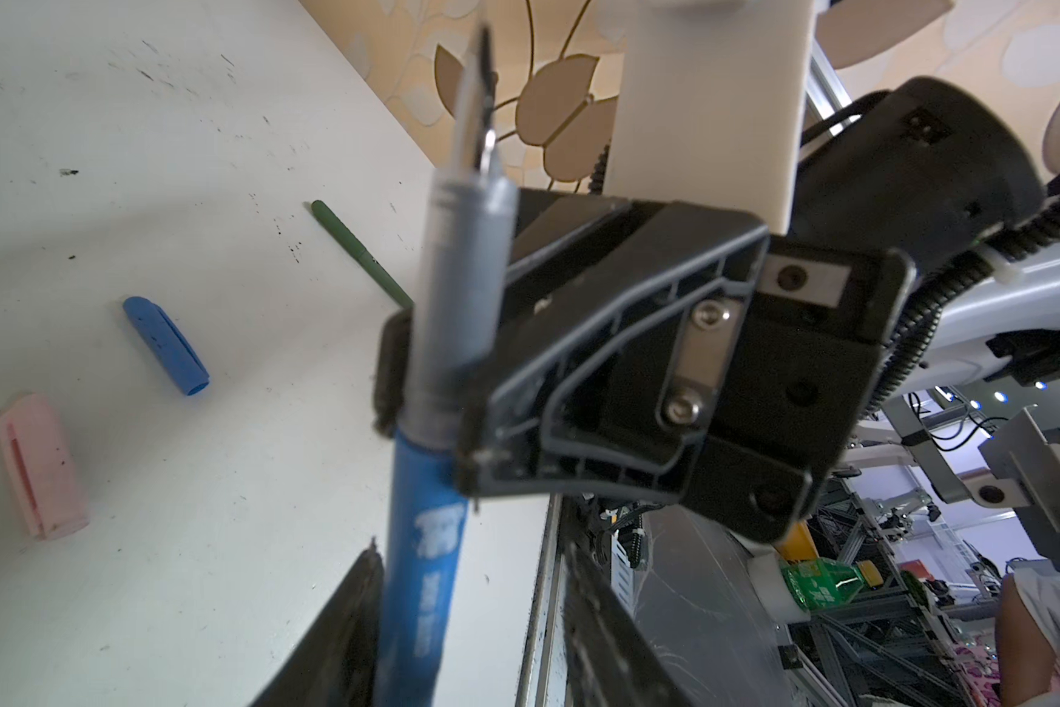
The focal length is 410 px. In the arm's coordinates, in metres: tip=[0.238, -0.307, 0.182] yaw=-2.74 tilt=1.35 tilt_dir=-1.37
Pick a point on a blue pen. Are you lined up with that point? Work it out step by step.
Blue pen: at (428, 559)
Where the gripper would land if lowered straight down: (222, 689)
Offset right in the image ≈ -0.032 m, after correcting for the viewing angle (in raw pixels, the point is right of the landing spot)
Offset up in the image ≈ -0.011 m, after correcting for the viewing angle (in raw pixels, the point is above the landing spot)
Image right, in the arm's axes = (cos(yaw), sin(yaw)) = (cos(-2.74), sin(-2.74)) = (-0.920, -0.391)
Image up, in the arm's axes = (-sin(yaw), cos(yaw)) = (0.391, -0.920)
Move = offset right × image right + offset up × image up = -0.032 × (-0.920, -0.391) + (-0.011) × (0.391, -0.920) = (0.025, 0.023) m
Target = tip + move = (0.238, -0.307) + (0.025, 0.023) = (0.263, -0.284) m
Distance to move = √(0.025² + 0.023²) = 0.034 m
Lined up (within 0.02 m)? 0.034 ≥ 0.02, so no
